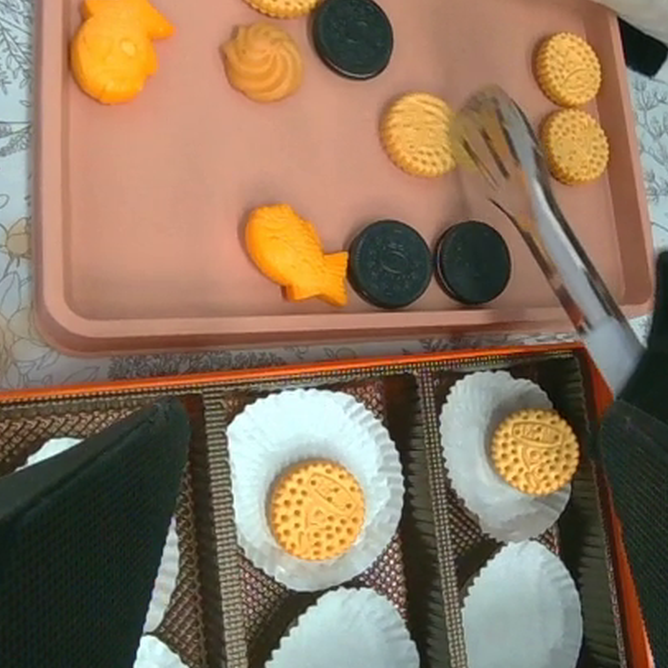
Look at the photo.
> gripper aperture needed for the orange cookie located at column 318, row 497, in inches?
1.9
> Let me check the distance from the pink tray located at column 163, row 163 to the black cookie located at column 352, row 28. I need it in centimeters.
12.7
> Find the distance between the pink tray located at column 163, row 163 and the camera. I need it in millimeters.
340
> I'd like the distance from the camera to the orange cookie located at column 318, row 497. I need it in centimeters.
34.8
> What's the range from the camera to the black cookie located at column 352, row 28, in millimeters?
381
